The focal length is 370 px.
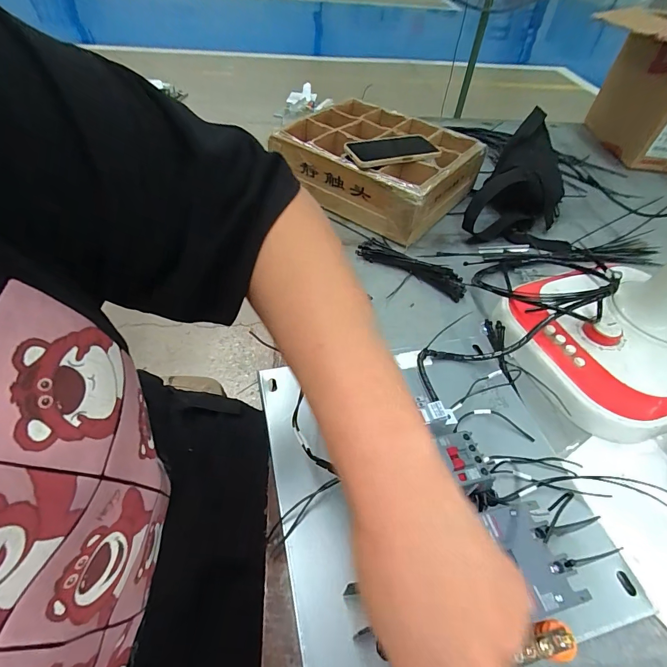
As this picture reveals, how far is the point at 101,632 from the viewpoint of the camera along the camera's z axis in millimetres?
195

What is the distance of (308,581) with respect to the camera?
13.00 inches

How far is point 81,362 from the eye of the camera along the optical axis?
0.168 meters

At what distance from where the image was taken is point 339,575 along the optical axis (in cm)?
33.3

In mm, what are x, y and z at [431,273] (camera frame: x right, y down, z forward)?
(159, -97, 608)

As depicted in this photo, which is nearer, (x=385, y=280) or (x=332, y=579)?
(x=332, y=579)

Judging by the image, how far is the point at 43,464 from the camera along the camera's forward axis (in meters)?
0.152

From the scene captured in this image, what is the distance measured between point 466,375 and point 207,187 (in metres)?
0.403

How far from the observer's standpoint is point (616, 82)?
0.969 meters

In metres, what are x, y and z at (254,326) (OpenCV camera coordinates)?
(-0.280, -0.025, 1.326)

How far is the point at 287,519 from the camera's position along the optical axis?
35.7 centimetres

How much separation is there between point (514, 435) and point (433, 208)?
0.431 metres

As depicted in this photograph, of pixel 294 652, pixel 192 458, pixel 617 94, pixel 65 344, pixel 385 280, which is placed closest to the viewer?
pixel 65 344

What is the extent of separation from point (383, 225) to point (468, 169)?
215mm

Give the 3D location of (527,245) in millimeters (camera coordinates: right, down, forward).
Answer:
(357, -162, 687)

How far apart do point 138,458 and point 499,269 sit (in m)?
0.609

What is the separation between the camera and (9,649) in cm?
15.0

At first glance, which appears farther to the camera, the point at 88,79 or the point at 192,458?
the point at 192,458

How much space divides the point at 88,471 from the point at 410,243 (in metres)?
0.601

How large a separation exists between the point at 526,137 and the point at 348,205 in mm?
406

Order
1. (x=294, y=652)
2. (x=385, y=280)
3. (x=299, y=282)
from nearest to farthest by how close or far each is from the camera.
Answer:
(x=299, y=282) → (x=294, y=652) → (x=385, y=280)

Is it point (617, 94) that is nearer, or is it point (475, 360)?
point (475, 360)

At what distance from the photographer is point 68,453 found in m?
0.160
